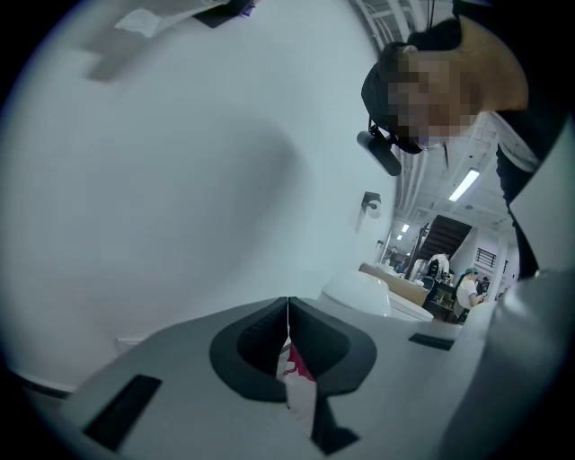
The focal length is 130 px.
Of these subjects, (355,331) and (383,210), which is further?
(383,210)

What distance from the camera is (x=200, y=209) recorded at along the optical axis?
206 millimetres

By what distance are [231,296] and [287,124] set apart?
433mm

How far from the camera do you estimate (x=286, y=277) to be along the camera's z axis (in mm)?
437

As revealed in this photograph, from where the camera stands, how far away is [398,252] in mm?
4296

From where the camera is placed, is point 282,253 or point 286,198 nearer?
point 286,198

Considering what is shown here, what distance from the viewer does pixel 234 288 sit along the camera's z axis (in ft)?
0.99

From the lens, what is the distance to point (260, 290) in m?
0.37

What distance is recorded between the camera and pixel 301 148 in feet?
1.05

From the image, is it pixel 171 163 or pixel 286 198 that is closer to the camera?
pixel 171 163

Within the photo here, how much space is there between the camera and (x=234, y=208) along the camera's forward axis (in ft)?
0.82

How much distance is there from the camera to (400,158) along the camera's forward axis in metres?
1.75

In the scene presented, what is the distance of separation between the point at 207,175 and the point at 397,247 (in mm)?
6155

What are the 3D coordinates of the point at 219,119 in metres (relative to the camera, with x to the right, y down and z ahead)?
(-0.110, -0.184, 0.175)

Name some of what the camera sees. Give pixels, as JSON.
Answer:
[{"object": "white-and-red scrap", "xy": [294, 382]}]

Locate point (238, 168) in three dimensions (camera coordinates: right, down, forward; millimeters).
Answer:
(-87, -115, 230)

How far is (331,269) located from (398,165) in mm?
641
